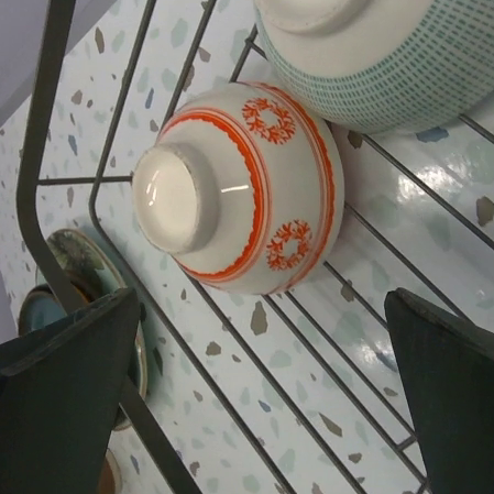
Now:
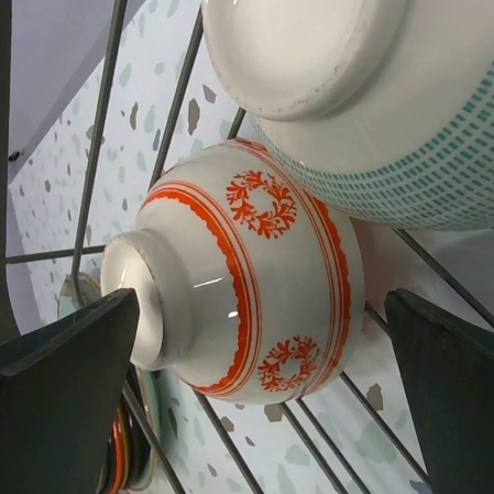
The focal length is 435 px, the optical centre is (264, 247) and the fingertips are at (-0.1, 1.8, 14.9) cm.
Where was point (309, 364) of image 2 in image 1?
[304, 245]
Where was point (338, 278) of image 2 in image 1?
[325, 177]
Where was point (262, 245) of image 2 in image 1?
[271, 149]
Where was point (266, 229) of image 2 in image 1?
[274, 137]
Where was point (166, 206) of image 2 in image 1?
[193, 125]
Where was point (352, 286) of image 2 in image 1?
[335, 186]
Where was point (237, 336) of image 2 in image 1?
[252, 219]
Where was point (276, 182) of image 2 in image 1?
[279, 106]
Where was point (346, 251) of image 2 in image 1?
[330, 159]
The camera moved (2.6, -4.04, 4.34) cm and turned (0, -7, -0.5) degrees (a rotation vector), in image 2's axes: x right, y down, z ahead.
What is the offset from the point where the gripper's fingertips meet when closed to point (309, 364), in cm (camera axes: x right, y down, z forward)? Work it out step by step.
Same point in image 1: (304, 245)
Lens distortion: small
With the camera's turn undone = (304, 245) rotated by (0, 7, 0.5) degrees = (358, 246)
Disparity in y = 246 - 364 = -118 px
Pixels from centre = 246 - 247 = -1 px
Depth = (focal length × move down - pixels from centre × move ahead) / disparity = (435 × (-4.04) - (-1) × 4.34) / (-118) = (-1757.4 - (-4.34)) / (-118) = -1753.06 / (-118) = 14.9 cm
Right of the camera = (x - centre x) × depth / focal length = (309 - 264) × 14.9 / 435 = 1.5 cm
Down from the camera = (y - centre y) × depth / focal length = (364 - 247) × 14.9 / 435 = 4.0 cm
Offset = (right, down, depth) - fingertips = (1.5, 4.0, 14.9) - (-0.1, 1.8, 14.9) = (1.6, 2.2, 0.0) cm
Would closing now pinch that exact spot? maybe
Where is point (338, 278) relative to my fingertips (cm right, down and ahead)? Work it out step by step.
Same point in image 1: (325, 177)
Lens distortion: small
With the camera's turn undone = (325, 177) rotated by (0, 7, 0.5) degrees = (381, 176)
Disparity in y = 176 - 278 = -102 px
Pixels from centre = 176 - 247 = -71 px
Depth = (focal length × move down - pixels from centre × move ahead) / disparity = (435 × (-4.04) - (-71) × 4.34) / (-102) = (-1757.4 - (-308.14)) / (-102) = -1449.26 / (-102) = 14.2 cm
Right of the camera = (x - centre x) × depth / focal length = (338 - 264) × 14.2 / 435 = 2.4 cm
Down from the camera = (y - centre y) × depth / focal length = (278 - 247) × 14.2 / 435 = 1.0 cm
Offset = (right, down, depth) - fingertips = (2.4, 1.0, 14.2) - (-0.1, 1.8, 14.9) = (2.5, -0.8, -0.7) cm
Would closing now pinch that exact spot? maybe
